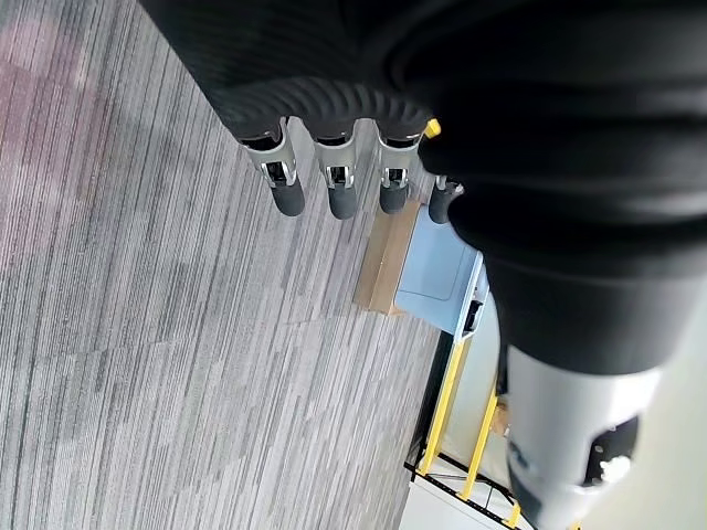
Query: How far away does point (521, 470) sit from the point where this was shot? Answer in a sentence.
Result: That's 8.4 centimetres.
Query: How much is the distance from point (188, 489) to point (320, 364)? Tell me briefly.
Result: Approximately 42.3 centimetres.
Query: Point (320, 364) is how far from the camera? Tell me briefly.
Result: Depth: 101.4 centimetres.
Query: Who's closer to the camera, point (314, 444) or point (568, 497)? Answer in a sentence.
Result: The nearer one is point (568, 497).
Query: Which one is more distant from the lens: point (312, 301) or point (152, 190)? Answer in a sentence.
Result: It's point (312, 301).
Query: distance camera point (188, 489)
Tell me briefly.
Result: 73.8 centimetres.
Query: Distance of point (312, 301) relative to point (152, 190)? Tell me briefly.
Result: About 47.6 centimetres, straight-line.
